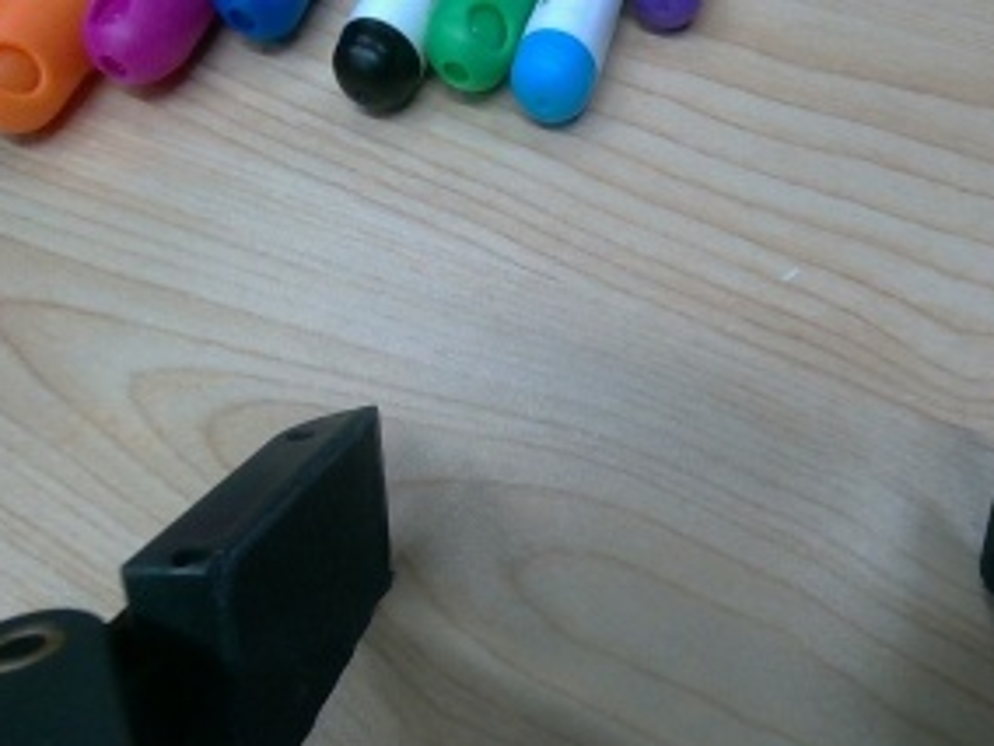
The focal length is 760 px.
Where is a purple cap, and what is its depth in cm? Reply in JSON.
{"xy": [131, 40], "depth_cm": 13.5}
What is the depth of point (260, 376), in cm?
11.7
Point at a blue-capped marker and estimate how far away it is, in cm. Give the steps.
Position in the image: (558, 71)
Endpoints: (524, 43), (601, 69)
Apparent span = sqrt((601 - 524)^2 + (69 - 43)^2) = 81 px
Actual span: about 1.4 cm
Depth = focal length * actual span / apparent span = 760 * 1.4 / 81 = 13.1 cm
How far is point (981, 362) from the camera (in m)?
0.12
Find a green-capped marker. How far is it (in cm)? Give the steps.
Position in the image: (467, 36)
Endpoints: (428, 47), (516, 47)
Apparent span = 516 - 428 = 88 px
Actual span: about 1.5 cm
Depth = focal length * actual span / apparent span = 760 * 1.5 / 88 = 13.0 cm
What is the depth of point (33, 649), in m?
0.06
